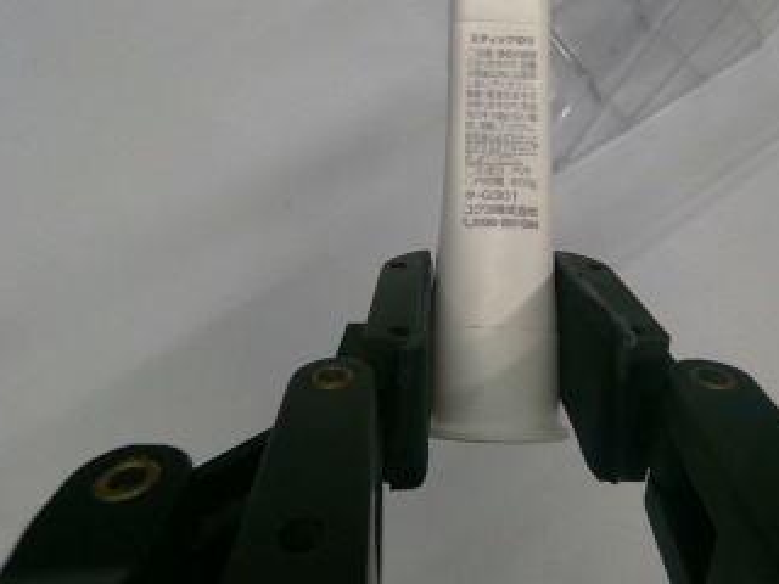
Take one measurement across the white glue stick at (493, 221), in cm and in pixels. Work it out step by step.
Real span ≈ 2.0 cm
Opposite edges: (441, 221), (551, 221)
Span in pixels = 551 − 441 = 110 px
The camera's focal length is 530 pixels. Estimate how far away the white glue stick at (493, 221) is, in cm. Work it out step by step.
Distance from the camera = focal length × real span / span in pixels = 530 × 2.0 / 110 = 9.6 cm
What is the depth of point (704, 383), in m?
0.073
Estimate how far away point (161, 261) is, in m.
0.174
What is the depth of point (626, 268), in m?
0.195
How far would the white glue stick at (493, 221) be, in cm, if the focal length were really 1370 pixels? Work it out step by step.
Distance from the camera = focal length × real span / span in pixels = 1370 × 2.0 / 110 = 24.9 cm
